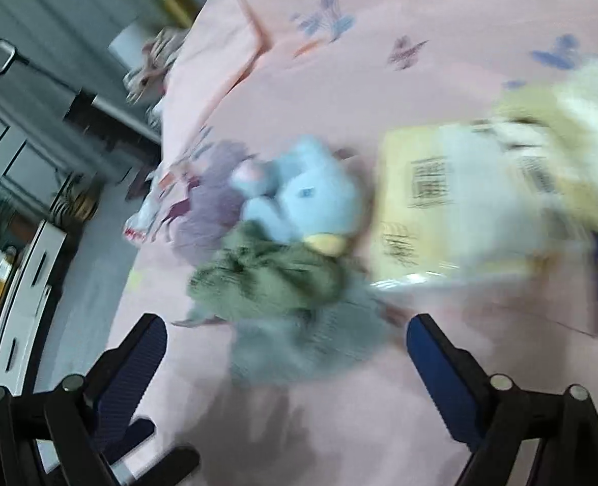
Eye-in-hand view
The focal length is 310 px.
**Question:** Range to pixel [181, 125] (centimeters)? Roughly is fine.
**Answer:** 57 cm

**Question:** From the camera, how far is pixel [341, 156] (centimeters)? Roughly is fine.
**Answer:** 29 cm

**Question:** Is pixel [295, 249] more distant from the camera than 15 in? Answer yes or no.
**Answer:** no

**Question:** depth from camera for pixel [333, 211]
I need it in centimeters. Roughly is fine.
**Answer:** 21 cm

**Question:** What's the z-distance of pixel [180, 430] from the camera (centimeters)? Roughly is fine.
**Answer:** 22 cm

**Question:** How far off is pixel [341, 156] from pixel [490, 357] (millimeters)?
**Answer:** 218 mm

